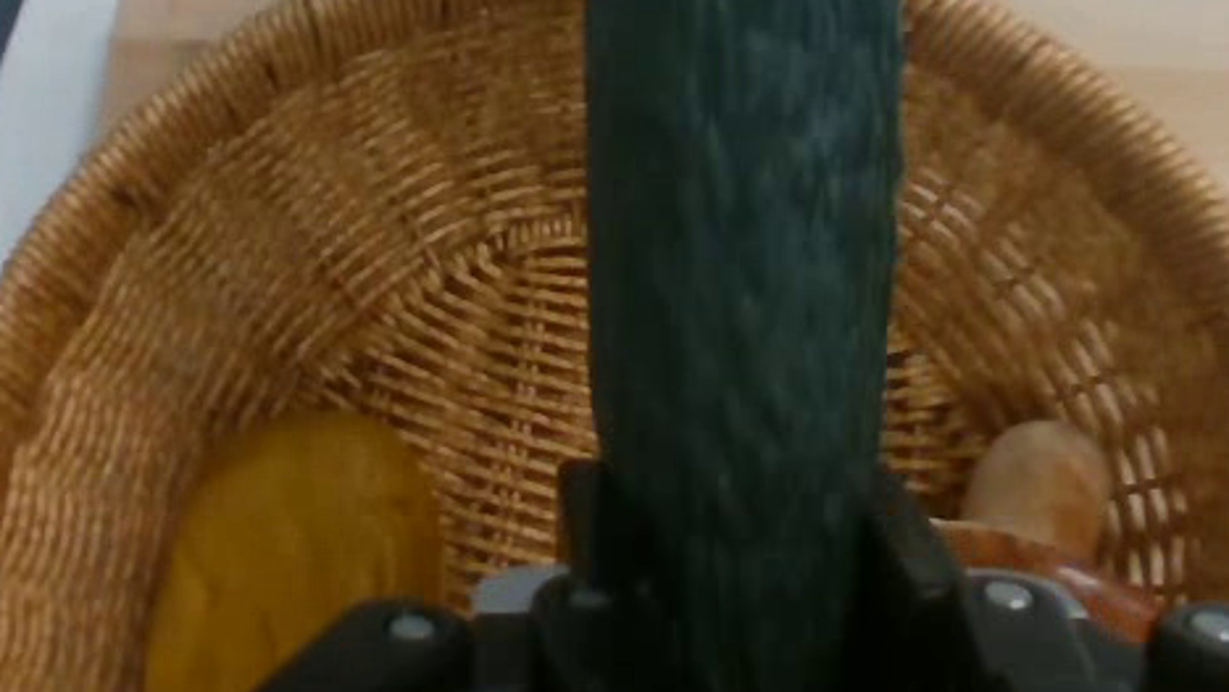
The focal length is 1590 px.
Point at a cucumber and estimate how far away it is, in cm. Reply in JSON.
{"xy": [746, 161], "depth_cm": 14.5}
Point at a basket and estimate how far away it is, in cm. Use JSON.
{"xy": [285, 293], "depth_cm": 36.2}
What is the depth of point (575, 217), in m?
0.370
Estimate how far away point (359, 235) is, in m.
0.364
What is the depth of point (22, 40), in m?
0.434
